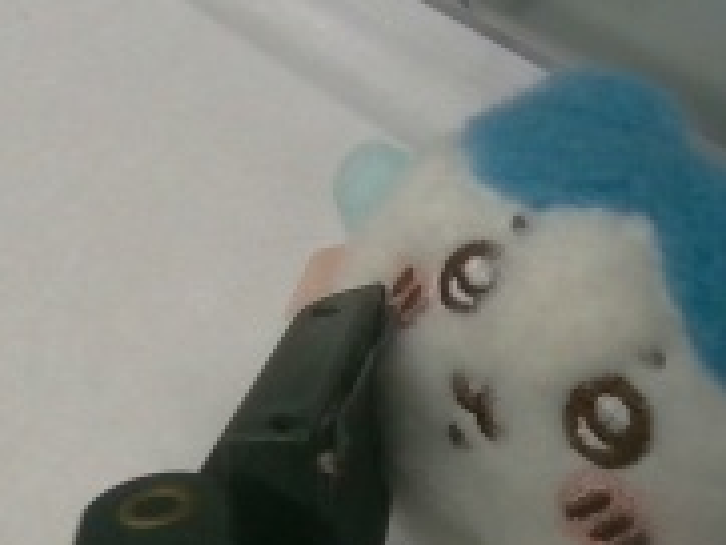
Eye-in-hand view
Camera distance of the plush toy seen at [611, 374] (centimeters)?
About 7.4 cm.

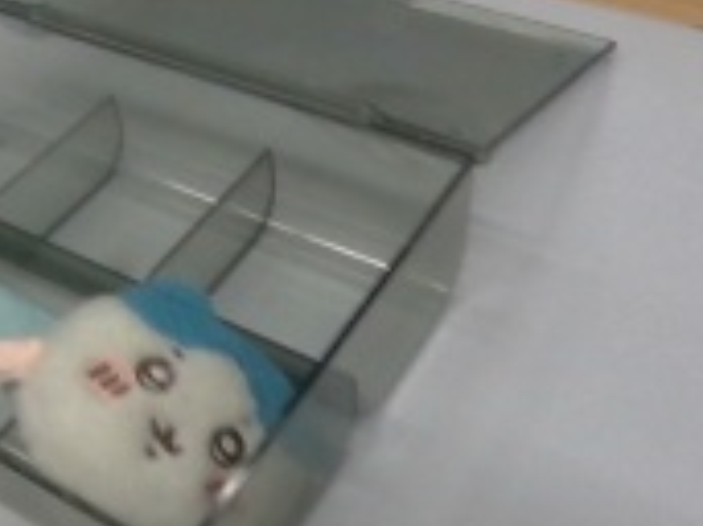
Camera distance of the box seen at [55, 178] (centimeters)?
About 26.6 cm.

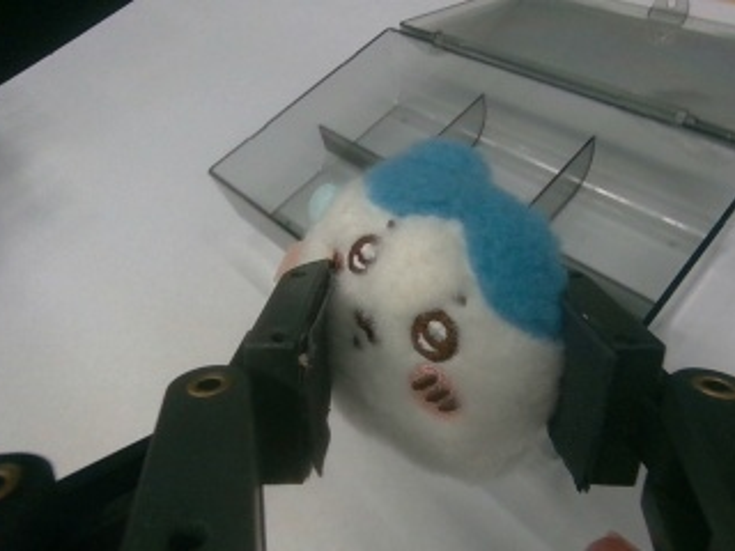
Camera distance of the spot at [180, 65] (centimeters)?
About 38.0 cm.

